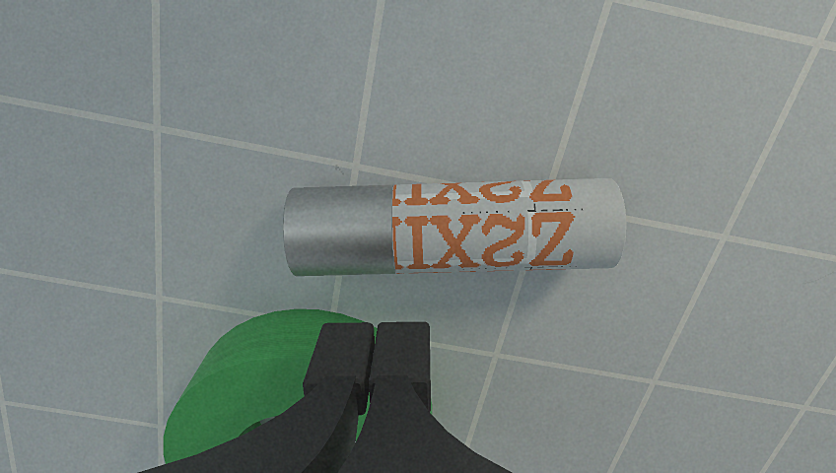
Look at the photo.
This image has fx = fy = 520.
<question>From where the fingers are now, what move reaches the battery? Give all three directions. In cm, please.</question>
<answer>1.5 centimeters right, 1.9 centimeters up, 0.9 centimeters forward</answer>
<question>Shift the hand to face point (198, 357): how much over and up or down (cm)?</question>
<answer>4.9 centimeters left, 2.5 centimeters down</answer>
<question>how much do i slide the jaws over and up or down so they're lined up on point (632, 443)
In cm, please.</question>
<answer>6.6 centimeters right, 5.3 centimeters down</answer>
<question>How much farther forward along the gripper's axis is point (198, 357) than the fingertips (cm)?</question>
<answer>roughly 2.8 centimeters</answer>
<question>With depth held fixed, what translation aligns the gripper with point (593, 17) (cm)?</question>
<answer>4.1 centimeters right, 5.5 centimeters up</answer>
